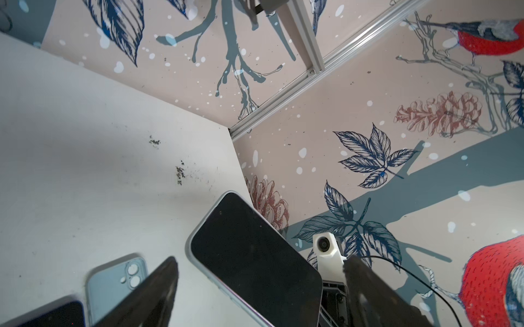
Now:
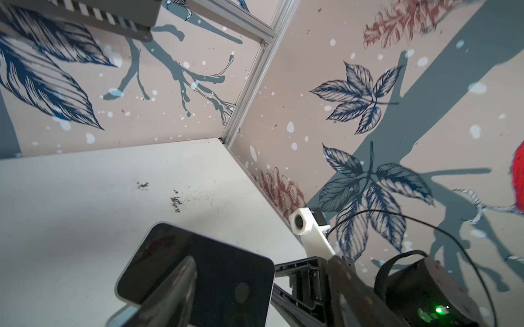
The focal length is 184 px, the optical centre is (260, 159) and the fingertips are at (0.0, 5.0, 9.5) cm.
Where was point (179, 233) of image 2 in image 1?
[250, 212]
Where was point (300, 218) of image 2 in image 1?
[325, 242]
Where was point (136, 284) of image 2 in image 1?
[206, 246]
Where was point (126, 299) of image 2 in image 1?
[196, 258]
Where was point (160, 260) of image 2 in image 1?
[231, 230]
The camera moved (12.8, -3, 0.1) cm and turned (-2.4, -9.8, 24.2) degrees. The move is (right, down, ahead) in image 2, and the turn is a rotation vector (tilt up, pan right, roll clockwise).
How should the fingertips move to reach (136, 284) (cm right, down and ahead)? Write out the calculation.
Match in image 1: (206, 246)
Lens distortion: small
With the camera's turn undone = (206, 246) rotated by (2.4, 9.8, -24.2) degrees = (275, 243)
Disparity in x = 275 - 136 = 139 px
Pixels from centre = 275 - 260 = 15 px
Depth = (focal length * move right - pixels from centre * move ahead) / disparity = (184 * 12.8 - 15 * 0.1) / 139 = (2355.2 - 1.5) / 139 = 2353.7 / 139 = 16.9 cm
Right of the camera ≈ -11.4 cm
Down from the camera ≈ 10.7 cm
From the fingertips = (right, down, depth) - fingertips = (-11.4, 10.7, 16.9) - (0.0, 5.0, 9.5) = (-11.4, 5.7, 7.4) cm
Would closing now pinch that exact spot? no
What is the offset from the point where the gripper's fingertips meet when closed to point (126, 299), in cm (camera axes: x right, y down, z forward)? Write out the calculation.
Match in image 1: (196, 258)
Lens distortion: small
With the camera's turn undone = (196, 258) rotated by (2.4, 9.8, -24.2) degrees = (271, 256)
Disparity in x = 271 - 126 = 145 px
Pixels from centre = 271 - 260 = 11 px
Depth = (focal length * move right - pixels from centre * move ahead) / disparity = (184 * 12.8 - 11 * 0.1) / 145 = (2355.2 - 1.1) / 145 = 2354.1 / 145 = 16.2 cm
Right of the camera ≈ -11.8 cm
Down from the camera ≈ 11.5 cm
From the fingertips = (right, down, depth) - fingertips = (-11.8, 11.5, 16.2) - (0.0, 5.0, 9.5) = (-11.8, 6.5, 6.7) cm
Would closing now pinch that exact spot? no
